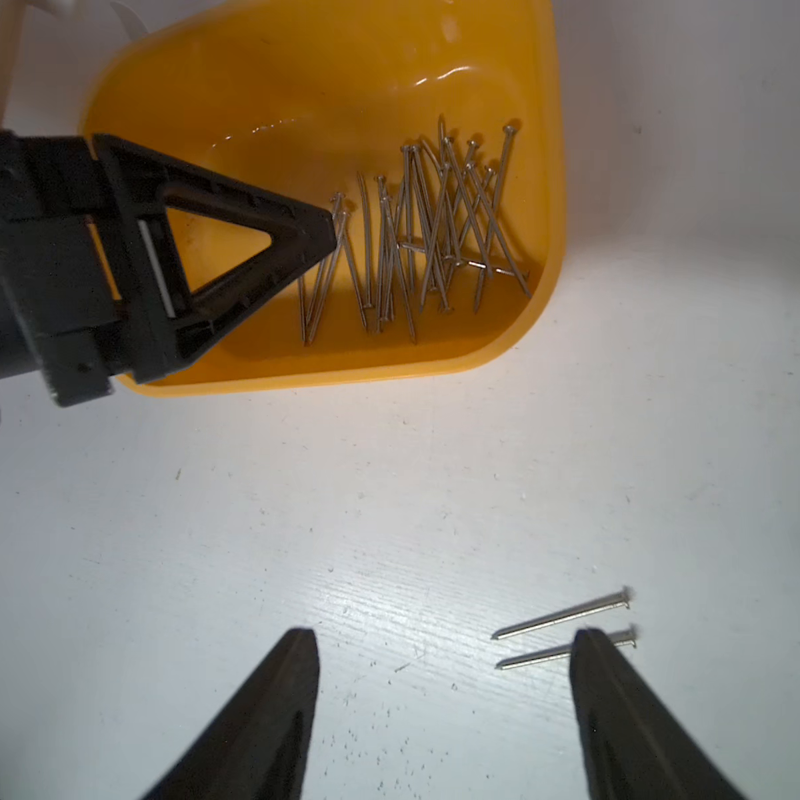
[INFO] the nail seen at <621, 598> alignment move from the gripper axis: 3 inches to the right and 4 inches down
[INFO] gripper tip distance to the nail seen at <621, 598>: 6 inches
